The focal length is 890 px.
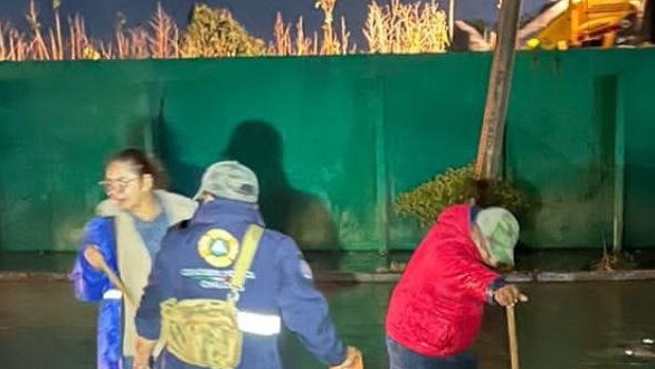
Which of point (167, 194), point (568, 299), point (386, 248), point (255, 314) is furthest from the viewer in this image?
point (386, 248)

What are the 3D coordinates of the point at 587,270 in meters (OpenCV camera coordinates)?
(2.65, 0.87, 8.81)

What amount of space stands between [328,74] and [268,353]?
6.89 meters

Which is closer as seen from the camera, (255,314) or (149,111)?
(255,314)

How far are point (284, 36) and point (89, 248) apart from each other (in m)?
8.84

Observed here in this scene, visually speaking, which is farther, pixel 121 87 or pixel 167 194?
pixel 121 87

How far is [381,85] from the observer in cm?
1007

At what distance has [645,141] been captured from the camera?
31.8 feet

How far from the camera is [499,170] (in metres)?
9.45

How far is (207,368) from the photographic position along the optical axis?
11.8ft

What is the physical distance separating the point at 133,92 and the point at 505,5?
4576 millimetres

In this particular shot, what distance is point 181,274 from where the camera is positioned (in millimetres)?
3624

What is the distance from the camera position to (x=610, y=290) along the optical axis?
8.21m

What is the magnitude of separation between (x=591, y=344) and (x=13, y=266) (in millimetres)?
6701

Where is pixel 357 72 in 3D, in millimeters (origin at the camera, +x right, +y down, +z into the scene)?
(351, -1275, 10148)

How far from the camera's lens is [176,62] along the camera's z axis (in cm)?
1053

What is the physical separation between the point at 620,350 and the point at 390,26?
693 cm

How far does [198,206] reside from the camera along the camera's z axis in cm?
379

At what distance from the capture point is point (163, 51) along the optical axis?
12.9 m

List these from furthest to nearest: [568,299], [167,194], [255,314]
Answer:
[568,299] → [167,194] → [255,314]

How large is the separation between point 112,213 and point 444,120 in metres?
6.08

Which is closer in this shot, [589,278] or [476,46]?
[589,278]

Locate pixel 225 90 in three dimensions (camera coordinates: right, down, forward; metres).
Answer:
(-1.15, -1.08, 10.46)
